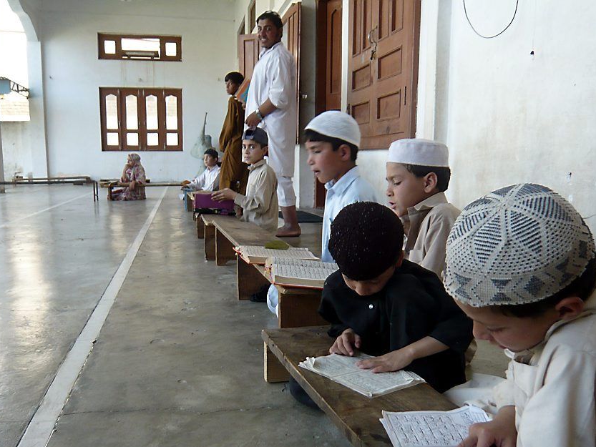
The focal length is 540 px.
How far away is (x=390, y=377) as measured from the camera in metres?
1.39

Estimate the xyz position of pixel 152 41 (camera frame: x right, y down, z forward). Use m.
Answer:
(-4.15, -5.21, 15.54)

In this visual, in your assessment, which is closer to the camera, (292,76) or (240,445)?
(240,445)

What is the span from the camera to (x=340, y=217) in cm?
153

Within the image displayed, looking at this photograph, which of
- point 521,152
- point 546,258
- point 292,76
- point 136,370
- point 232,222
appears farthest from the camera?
point 292,76

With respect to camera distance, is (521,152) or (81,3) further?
(81,3)

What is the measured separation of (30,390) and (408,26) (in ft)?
11.7

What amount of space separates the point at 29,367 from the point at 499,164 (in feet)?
7.98

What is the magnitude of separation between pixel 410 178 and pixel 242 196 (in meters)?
2.14

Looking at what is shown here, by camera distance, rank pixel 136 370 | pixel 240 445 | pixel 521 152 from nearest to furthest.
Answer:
1. pixel 240 445
2. pixel 136 370
3. pixel 521 152

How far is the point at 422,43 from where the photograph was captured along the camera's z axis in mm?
3916

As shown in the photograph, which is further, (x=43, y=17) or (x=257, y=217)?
(x=43, y=17)

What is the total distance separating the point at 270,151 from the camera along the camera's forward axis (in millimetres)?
4706

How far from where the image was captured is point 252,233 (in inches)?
130

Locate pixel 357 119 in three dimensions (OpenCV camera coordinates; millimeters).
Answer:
(601, -1049, 5474)

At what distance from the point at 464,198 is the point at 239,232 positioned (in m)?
1.38

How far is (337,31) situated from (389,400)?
6.12 metres

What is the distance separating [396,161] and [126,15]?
15065mm

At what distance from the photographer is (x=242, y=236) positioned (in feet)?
10.4

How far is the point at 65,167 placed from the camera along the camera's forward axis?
610 inches

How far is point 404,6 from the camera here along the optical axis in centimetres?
425

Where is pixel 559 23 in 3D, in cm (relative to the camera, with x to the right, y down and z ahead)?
(117, -89, 240)

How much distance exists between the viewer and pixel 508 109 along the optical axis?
110 inches
